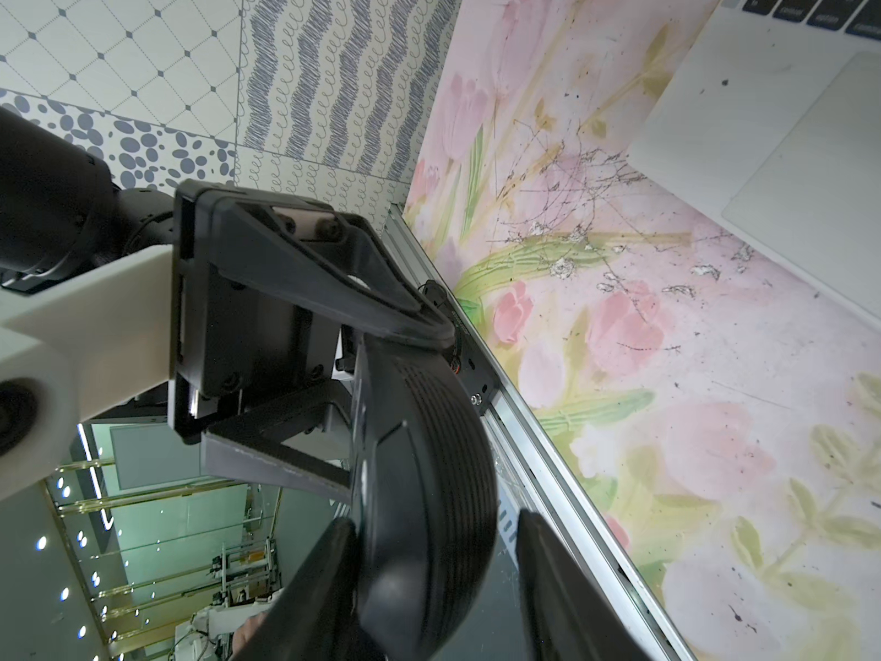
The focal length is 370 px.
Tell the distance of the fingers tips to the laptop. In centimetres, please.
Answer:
26.4cm
